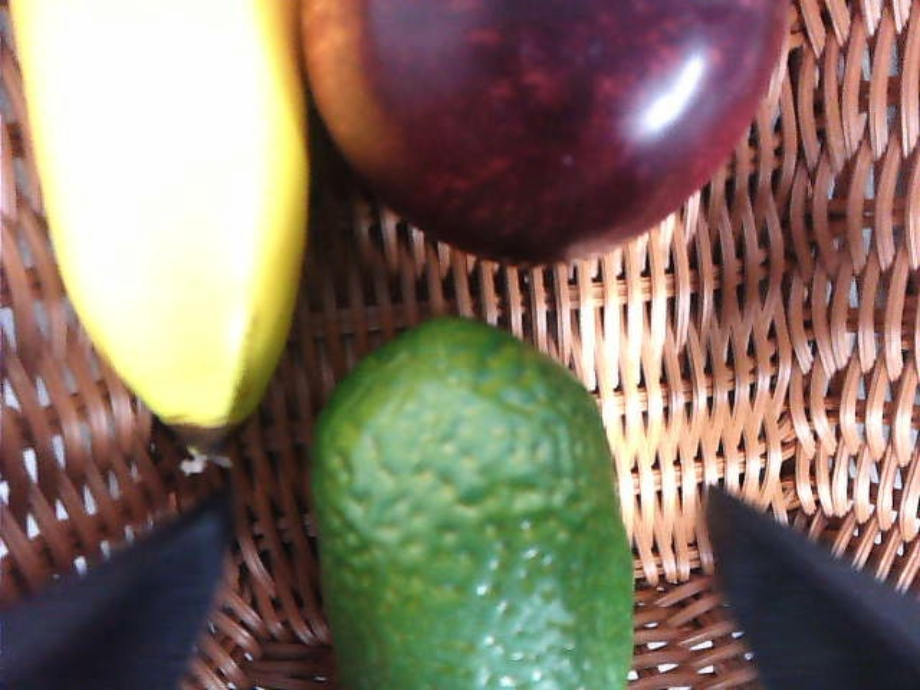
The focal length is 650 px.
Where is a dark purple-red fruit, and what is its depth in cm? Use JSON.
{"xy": [546, 117], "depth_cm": 7.9}
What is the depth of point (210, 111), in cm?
9.4
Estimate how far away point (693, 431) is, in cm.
15.6
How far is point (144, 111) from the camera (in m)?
0.091
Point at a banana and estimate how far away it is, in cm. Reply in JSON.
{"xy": [174, 200], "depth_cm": 9.7}
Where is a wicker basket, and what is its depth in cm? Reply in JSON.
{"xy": [748, 358], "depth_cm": 15.3}
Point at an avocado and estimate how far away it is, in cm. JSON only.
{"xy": [469, 518], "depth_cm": 9.2}
